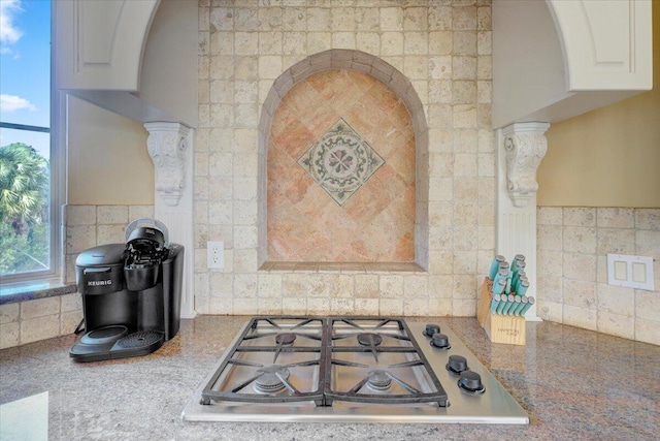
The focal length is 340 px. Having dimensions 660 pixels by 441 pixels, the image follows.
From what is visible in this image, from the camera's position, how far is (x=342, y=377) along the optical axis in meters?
0.94

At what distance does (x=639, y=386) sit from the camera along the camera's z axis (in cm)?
89

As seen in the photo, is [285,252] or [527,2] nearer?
[527,2]

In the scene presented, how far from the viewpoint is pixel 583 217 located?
129 cm

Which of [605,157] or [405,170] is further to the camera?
[405,170]

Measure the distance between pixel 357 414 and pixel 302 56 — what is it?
1.35 meters

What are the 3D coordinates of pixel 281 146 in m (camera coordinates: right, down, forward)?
(-0.24, -0.37, 1.68)

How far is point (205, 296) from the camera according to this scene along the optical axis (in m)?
1.43

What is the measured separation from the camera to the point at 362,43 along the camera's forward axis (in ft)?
4.70

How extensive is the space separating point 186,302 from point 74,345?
41cm

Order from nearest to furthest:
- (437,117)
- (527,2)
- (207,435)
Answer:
(207,435), (527,2), (437,117)

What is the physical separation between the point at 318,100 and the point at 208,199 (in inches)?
28.3

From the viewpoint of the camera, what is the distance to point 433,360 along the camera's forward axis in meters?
1.01

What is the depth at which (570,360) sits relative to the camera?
1.03 m

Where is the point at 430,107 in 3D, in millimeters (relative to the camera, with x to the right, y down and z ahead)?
(430, -481, 1433)

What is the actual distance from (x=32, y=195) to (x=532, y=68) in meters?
1.86

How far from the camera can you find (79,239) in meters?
1.32

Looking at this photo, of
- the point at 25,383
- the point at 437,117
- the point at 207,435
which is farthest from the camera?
the point at 437,117

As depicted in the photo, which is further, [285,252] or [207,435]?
[285,252]

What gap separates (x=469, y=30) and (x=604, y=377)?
1.34m

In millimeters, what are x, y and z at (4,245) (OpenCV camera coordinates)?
(-1166, 89, 1201)

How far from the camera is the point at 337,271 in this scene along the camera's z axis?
144 cm

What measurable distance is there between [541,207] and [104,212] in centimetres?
179
